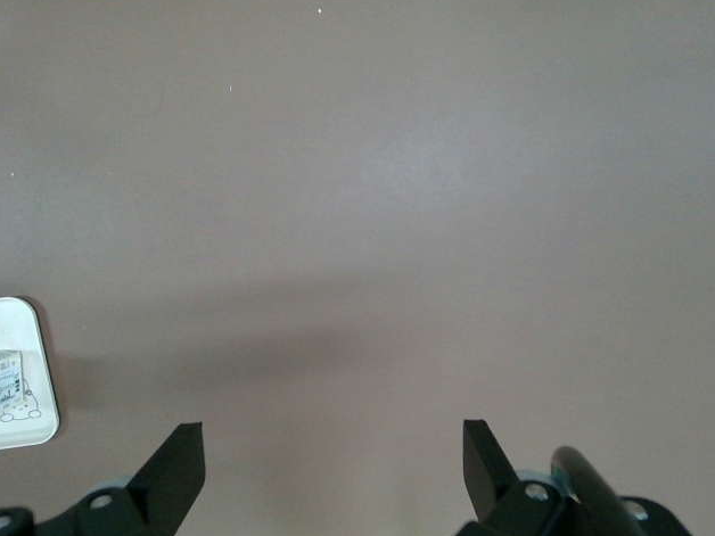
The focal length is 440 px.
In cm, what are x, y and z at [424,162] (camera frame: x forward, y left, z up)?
(59.8, -9.1, 14.4)

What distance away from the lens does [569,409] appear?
63.5cm

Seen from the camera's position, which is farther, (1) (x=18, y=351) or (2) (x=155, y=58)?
(1) (x=18, y=351)

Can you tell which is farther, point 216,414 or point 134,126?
point 216,414

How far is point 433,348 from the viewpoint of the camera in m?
0.628

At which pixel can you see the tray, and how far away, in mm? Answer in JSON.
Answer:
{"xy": [25, 420], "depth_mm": 645}

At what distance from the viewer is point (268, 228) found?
0.612 m

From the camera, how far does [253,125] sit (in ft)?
1.957

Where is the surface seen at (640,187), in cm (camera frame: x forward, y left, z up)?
(59.6, -38.9, 11.1)

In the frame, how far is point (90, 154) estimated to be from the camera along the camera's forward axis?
60.5 cm

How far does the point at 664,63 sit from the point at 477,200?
30.5cm

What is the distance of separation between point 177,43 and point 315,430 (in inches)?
22.46

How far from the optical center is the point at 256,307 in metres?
0.626

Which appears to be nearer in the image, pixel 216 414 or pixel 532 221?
pixel 532 221

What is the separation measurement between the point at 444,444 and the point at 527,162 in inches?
16.53

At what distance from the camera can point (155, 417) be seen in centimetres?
64.7

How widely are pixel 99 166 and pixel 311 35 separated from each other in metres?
0.340

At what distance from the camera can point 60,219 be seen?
61.6 centimetres
